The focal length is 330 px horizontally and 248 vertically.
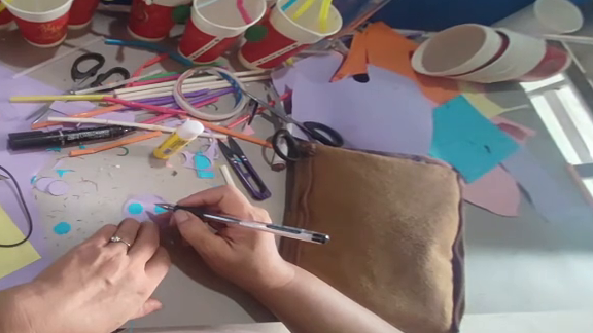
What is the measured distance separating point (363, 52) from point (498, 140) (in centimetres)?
22.5

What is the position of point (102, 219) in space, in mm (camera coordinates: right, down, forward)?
(-156, 64, 276)

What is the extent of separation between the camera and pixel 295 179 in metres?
0.42

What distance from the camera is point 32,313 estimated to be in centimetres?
14.3

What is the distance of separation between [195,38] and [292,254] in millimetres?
316

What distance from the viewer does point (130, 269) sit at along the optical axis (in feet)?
0.70

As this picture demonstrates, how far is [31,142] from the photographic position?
25.1 cm

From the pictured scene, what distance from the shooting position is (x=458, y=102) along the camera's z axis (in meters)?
0.63

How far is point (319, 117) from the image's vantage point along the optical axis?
0.48 m

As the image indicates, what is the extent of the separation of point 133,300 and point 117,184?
15.0cm

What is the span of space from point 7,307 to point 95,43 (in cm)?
38.8

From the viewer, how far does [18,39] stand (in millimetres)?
298

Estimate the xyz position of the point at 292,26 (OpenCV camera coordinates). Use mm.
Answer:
(-6, -193, 418)

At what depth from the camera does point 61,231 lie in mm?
246

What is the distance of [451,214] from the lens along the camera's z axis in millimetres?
465

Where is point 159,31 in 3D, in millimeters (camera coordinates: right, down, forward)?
(-136, -213, 386)
